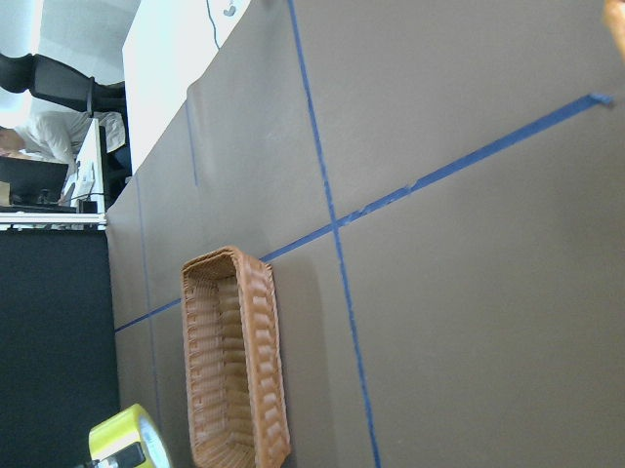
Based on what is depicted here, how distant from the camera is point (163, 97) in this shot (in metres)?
1.34

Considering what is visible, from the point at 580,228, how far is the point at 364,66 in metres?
0.29

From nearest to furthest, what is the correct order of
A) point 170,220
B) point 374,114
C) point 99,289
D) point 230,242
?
point 374,114, point 230,242, point 170,220, point 99,289

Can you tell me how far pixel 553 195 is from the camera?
1.139ft

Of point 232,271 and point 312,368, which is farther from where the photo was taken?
point 232,271

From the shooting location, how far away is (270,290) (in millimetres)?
671

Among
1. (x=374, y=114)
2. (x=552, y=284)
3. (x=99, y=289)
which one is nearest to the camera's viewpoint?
(x=552, y=284)

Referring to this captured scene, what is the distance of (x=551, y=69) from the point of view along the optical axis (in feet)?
1.14

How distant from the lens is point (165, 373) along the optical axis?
1.08 meters

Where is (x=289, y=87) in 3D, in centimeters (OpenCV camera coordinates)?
(-3.4, -20.6, 63.8)

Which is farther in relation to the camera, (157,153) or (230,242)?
(157,153)

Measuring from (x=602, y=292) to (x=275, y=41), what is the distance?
0.54 metres

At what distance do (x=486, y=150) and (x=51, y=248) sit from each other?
59.33 inches

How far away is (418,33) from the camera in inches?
17.76

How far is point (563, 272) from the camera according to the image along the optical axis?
1.119 feet

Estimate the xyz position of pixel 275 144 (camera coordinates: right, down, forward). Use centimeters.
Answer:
(-5.6, -13.1, 67.0)

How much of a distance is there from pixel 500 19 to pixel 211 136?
0.59m

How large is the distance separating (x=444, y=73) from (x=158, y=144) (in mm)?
853

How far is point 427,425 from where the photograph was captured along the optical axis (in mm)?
448

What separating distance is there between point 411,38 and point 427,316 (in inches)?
11.06

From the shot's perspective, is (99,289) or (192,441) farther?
(99,289)

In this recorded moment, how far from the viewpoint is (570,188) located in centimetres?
33.7

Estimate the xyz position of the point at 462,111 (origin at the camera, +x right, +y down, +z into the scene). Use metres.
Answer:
(0.136, -0.111, 0.412)
